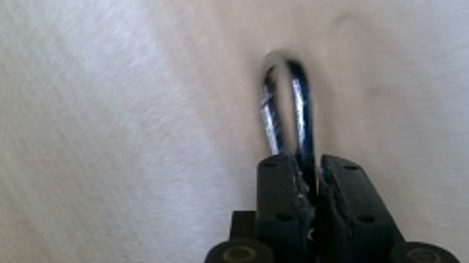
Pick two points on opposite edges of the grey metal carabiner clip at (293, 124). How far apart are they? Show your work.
True size: about 1.3 cm
Edge pixels: (266, 126), (312, 123)
Size in the image = sqrt((312 - 266)^2 + (126 - 123)^2) = 46 px
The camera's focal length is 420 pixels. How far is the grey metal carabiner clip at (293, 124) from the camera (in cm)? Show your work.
Depth = focal length * true size / size in the image = 420 * 1.3 / 46 = 11.9 cm
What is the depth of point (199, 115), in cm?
11.5
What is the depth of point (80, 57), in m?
0.113
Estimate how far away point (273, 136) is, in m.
0.114
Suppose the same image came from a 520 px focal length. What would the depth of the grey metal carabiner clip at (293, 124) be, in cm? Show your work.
Depth = focal length * true size / size in the image = 520 * 1.3 / 46 = 14.7 cm
